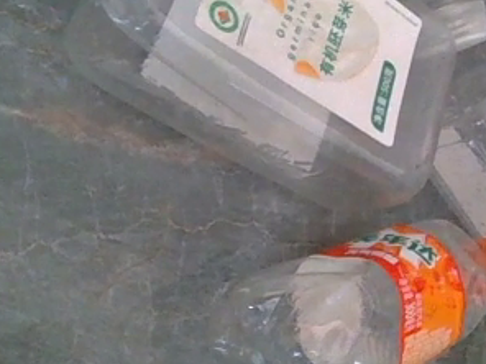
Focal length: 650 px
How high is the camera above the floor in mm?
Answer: 225 millimeters
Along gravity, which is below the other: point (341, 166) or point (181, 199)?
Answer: point (181, 199)
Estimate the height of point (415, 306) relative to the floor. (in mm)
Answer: 58 millimeters
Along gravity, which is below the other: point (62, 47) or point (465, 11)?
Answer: point (62, 47)
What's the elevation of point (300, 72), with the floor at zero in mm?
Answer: 52 millimeters
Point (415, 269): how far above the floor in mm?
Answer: 55 millimeters
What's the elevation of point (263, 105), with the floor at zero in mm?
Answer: 51 millimeters
